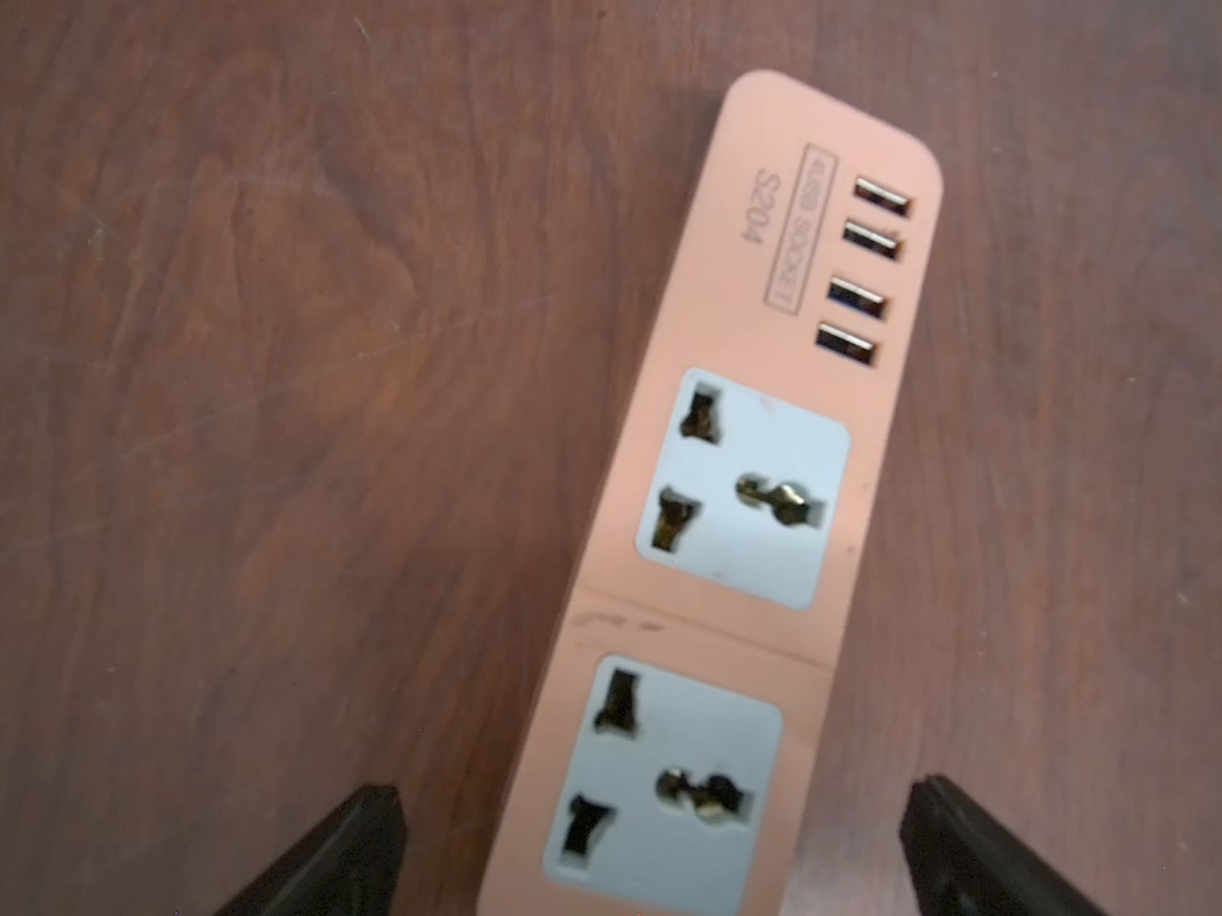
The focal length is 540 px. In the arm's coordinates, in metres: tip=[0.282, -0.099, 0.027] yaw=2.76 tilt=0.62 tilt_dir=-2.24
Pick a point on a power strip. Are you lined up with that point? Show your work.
Power strip: pixel (739, 513)
Spot straight below the gripper: (660, 793)
Offset right in the picture ≈ 0.014 m
Offset up in the picture ≈ 0.046 m
Picture right, in the arm's axes = (cos(yaw), sin(yaw)) = (cos(2.76), sin(2.76)) = (-0.928, 0.372)
Picture up, in the arm's axes = (-sin(yaw), cos(yaw)) = (-0.372, -0.928)
Move = offset right × picture right + offset up × picture up = 0.014 × (-0.928, 0.372) + 0.046 × (-0.372, -0.928) = (-0.030, -0.037) m
New position = tip + move = (0.282, -0.099) + (-0.030, -0.037) = (0.252, -0.136) m
Distance to move = √((-0.030)² + (-0.037)²) = 0.048 m
Lined up (within 0.02 m)? 0.048 ≥ 0.02, so no
